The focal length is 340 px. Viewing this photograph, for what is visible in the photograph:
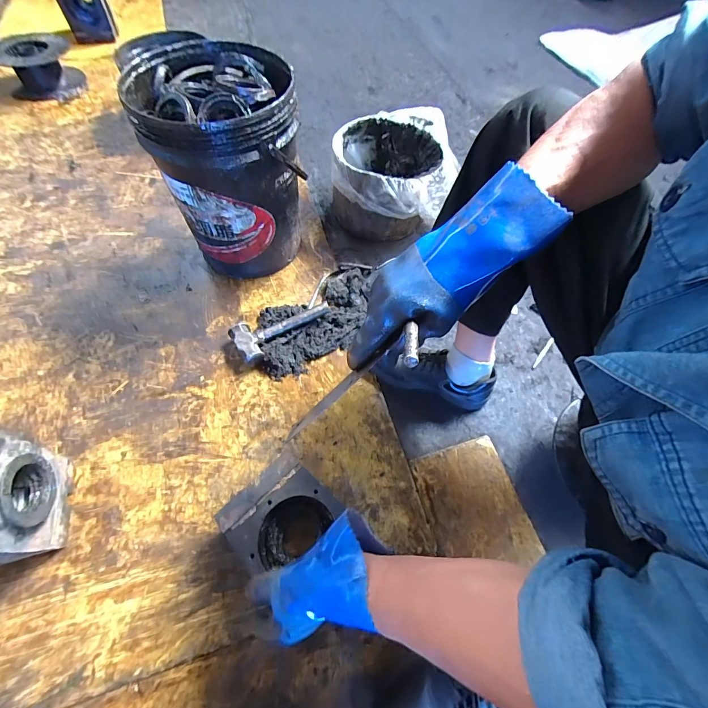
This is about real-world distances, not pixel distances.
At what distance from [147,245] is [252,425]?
612 millimetres

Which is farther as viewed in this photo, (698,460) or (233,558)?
(233,558)

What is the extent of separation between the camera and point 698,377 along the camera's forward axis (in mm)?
177

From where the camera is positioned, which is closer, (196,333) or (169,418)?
(169,418)

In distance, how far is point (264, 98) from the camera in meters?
0.610

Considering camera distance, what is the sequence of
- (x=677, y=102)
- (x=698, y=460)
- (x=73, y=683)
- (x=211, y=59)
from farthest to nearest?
1. (x=211, y=59)
2. (x=73, y=683)
3. (x=677, y=102)
4. (x=698, y=460)

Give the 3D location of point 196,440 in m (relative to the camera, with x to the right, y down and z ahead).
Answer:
(-0.313, 0.173, 0.671)

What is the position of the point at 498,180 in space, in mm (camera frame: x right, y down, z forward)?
(129, -156, 304)

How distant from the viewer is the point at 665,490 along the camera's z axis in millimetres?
200

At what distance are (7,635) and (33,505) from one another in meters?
0.195

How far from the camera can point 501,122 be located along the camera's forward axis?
1.349 ft

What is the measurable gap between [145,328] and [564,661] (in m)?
0.887

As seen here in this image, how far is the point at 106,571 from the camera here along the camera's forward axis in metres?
0.562

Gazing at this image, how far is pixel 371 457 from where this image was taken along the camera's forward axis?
671mm

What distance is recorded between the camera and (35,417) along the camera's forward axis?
68.2 cm

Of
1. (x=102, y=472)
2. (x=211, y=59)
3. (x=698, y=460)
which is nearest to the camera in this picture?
(x=698, y=460)

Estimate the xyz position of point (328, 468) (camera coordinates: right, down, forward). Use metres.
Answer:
(-0.050, 0.222, 0.658)

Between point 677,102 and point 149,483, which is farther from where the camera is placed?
point 149,483

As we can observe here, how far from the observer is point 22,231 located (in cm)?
92.2

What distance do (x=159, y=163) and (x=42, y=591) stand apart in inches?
29.50

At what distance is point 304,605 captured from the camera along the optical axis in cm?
38.5

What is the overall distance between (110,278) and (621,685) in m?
1.085

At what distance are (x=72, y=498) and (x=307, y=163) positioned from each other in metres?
1.139
